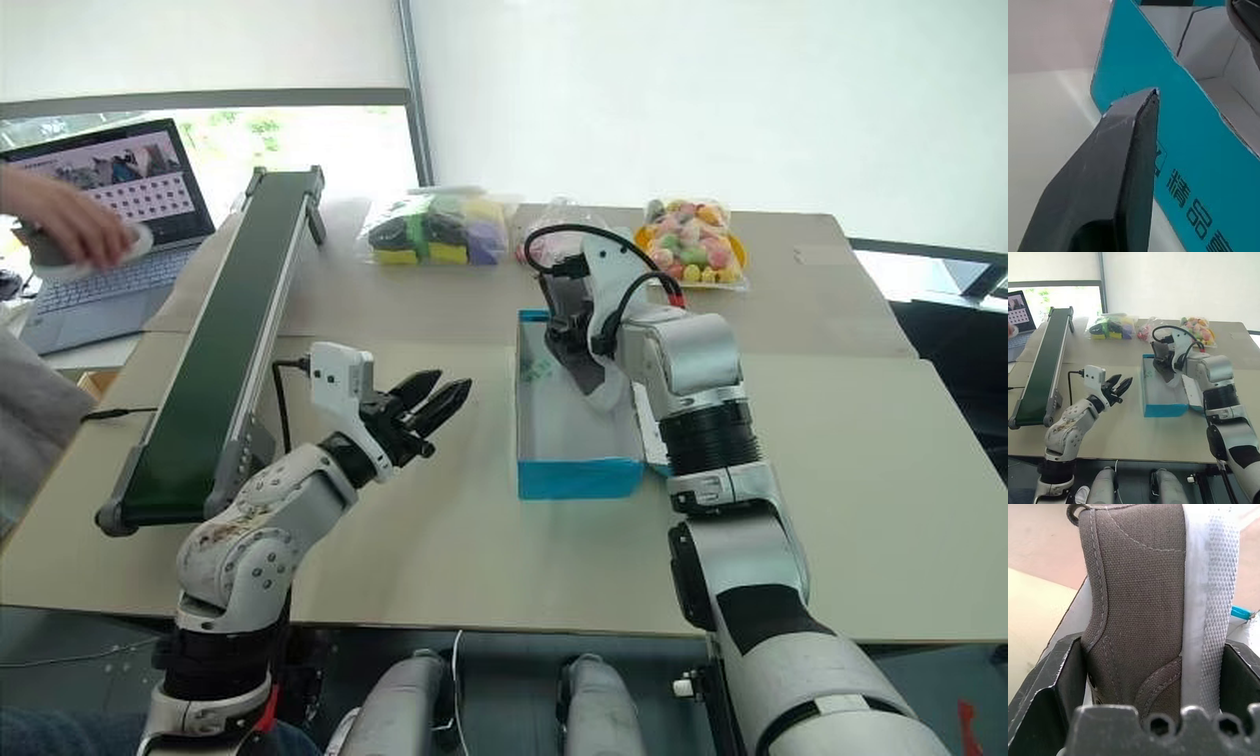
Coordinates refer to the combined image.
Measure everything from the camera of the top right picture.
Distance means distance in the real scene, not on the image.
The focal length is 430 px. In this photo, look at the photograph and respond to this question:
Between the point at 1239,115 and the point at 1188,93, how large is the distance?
137 millimetres

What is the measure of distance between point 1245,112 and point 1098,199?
0.296 metres

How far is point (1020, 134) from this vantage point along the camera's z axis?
0.281m

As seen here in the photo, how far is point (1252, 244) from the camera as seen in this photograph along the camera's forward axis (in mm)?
202

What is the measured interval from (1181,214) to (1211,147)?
0.053 metres

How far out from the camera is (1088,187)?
0.220 feet

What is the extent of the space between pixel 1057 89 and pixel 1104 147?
0.252 metres

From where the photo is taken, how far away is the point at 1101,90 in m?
0.299

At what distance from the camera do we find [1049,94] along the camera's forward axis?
31.3cm

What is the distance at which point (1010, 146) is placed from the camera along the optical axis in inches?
10.72

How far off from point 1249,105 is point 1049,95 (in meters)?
0.160

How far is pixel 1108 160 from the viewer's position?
0.070 meters

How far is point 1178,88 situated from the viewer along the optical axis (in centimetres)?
22.4

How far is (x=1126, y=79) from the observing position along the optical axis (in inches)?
10.53

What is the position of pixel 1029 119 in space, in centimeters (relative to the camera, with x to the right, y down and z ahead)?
(-6.7, -0.5, 29.2)

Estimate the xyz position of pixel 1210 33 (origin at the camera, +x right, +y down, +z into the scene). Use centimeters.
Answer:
(5.8, -7.0, 31.7)

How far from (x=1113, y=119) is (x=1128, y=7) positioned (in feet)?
0.593

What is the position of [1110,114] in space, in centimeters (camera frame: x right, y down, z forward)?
(-0.4, -0.2, 8.2)
